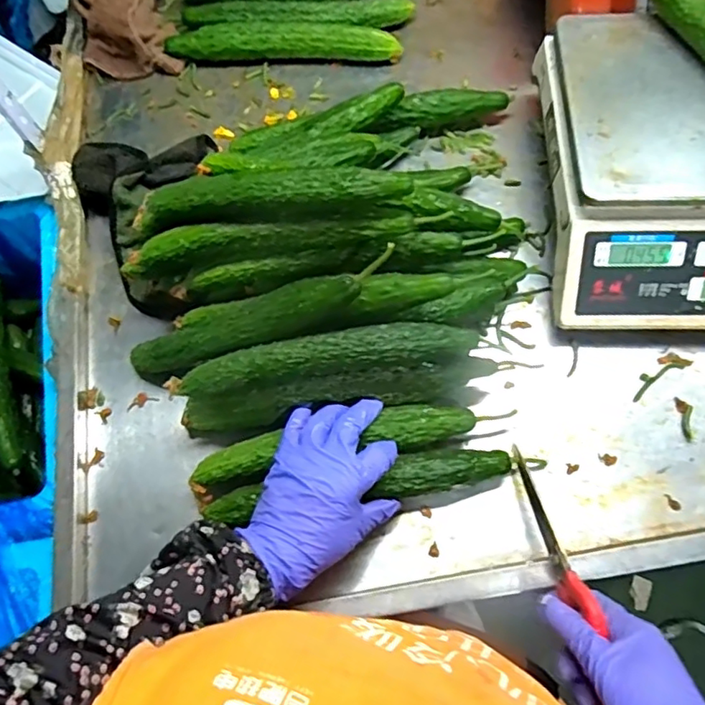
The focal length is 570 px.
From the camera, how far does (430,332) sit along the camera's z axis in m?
0.459

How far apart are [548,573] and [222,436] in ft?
1.014

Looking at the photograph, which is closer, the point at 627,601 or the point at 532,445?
the point at 532,445

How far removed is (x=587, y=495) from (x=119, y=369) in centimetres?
45.5

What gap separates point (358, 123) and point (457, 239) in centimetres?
19.0

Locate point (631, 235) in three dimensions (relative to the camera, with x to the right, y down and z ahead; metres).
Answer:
(0.244, -0.103, 0.495)

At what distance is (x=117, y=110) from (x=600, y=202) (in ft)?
1.842

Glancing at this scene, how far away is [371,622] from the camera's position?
0.296 m

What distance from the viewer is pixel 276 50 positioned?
0.677m

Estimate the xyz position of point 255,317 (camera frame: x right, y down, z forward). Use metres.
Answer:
(-0.079, -0.028, 0.462)

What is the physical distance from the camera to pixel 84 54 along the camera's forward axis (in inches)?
27.52

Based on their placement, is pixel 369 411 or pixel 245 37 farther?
pixel 245 37

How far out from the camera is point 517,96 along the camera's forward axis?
0.653 m

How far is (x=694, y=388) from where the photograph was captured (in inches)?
20.67

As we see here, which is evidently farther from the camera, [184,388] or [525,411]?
[525,411]

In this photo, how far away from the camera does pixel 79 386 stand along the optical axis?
0.548 m

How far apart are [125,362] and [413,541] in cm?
32.7

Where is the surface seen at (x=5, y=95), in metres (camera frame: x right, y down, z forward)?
(-0.337, -0.250, 0.550)

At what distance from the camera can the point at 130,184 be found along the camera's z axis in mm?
579

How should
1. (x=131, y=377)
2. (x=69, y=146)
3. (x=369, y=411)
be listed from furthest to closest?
(x=69, y=146)
(x=131, y=377)
(x=369, y=411)

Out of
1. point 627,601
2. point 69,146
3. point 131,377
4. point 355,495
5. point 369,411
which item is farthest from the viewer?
point 627,601

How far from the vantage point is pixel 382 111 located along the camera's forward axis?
1.944 feet

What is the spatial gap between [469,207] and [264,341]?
20.8 cm
